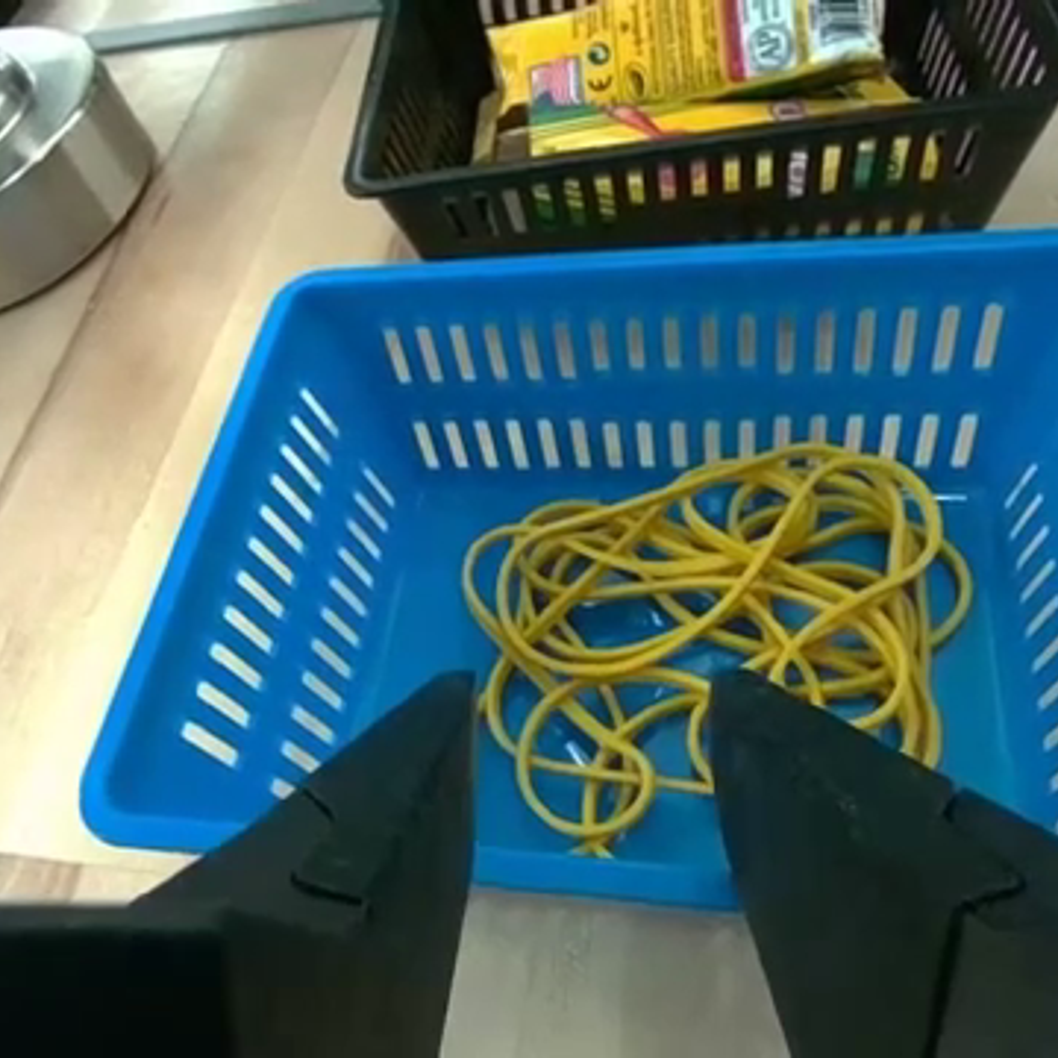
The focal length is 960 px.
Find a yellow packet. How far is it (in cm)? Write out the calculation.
Position in the image: (630, 48)
Edge pixels: (496, 57), (877, 42)
Span in the image = √((877 − 496)² + (57 − 42)²) = 381 px
Real span ≈ 9.2 cm
Depth = focal length × real span ÷ span in the image = 960 × 9.2 ÷ 381 = 23.2 cm
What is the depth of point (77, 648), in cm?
22.2
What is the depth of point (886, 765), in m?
0.079
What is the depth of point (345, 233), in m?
0.290
